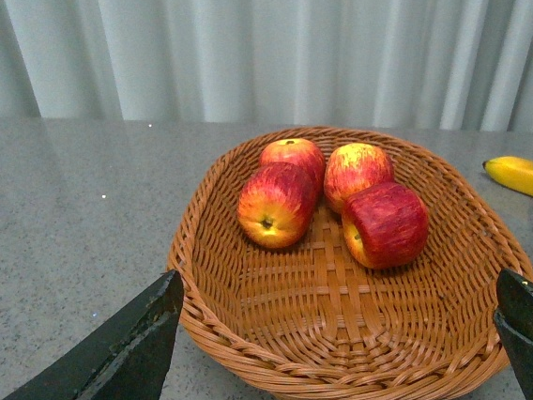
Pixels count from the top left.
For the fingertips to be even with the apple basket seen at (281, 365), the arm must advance 33 mm.
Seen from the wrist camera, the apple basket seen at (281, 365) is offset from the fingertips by 17 mm to the left.
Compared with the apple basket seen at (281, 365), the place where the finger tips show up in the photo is higher.
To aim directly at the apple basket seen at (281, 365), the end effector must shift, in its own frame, down.
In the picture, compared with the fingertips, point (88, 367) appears lower.
